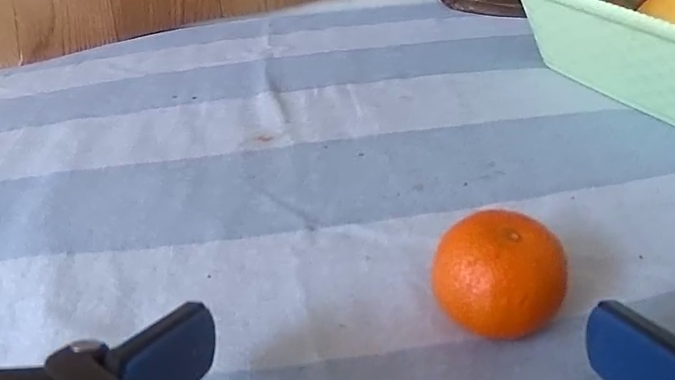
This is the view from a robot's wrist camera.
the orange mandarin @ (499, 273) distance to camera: 0.154 meters
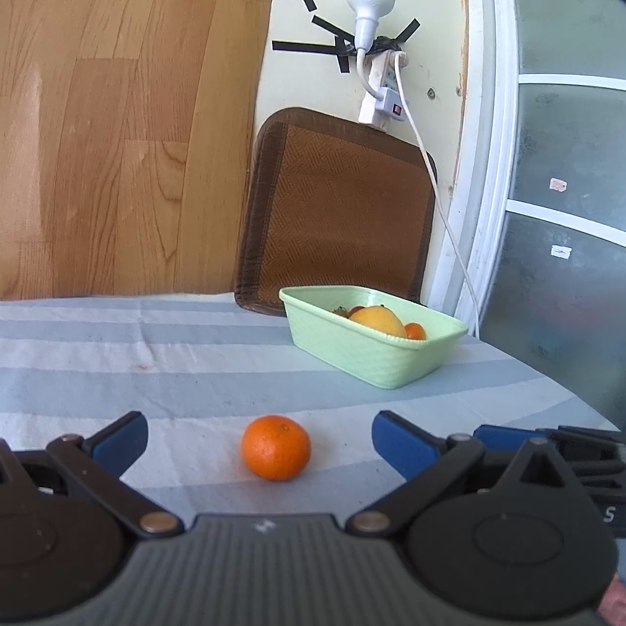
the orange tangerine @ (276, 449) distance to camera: 0.177 meters
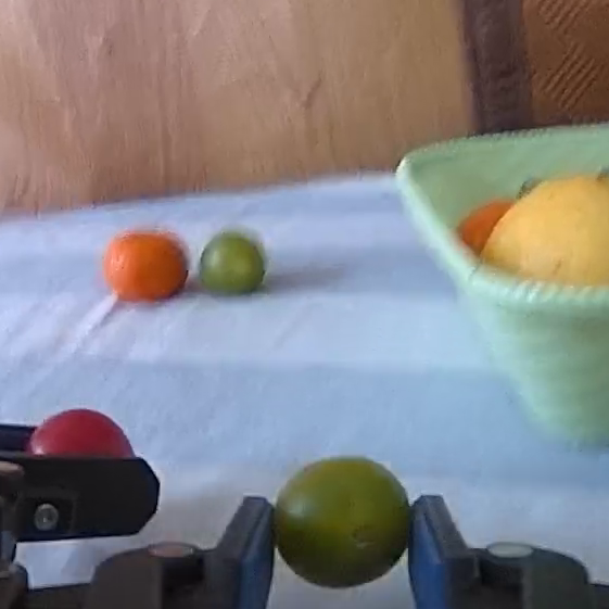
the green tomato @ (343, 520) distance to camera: 0.133 meters
